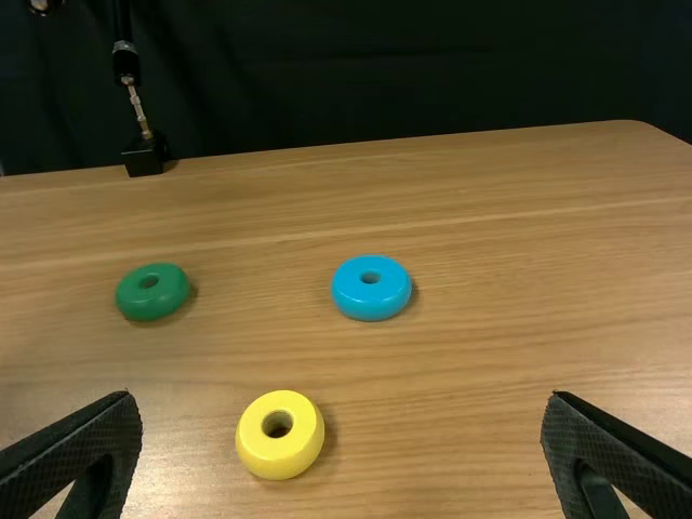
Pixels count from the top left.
The distance between the lens and the spot at pixel 556,457 is 88 mm.
The distance between the lens and the spot at pixel 74,298 is 364 mm.
The distance between the lens and the spot at pixel 647,142 is 538 mm.
The distance between the lens and the spot at pixel 641,92 is 660 mm.
The distance between the lens and the spot at pixel 517,492 is 212 mm.
The distance between the lens and the spot at pixel 504,230 is 401 mm.
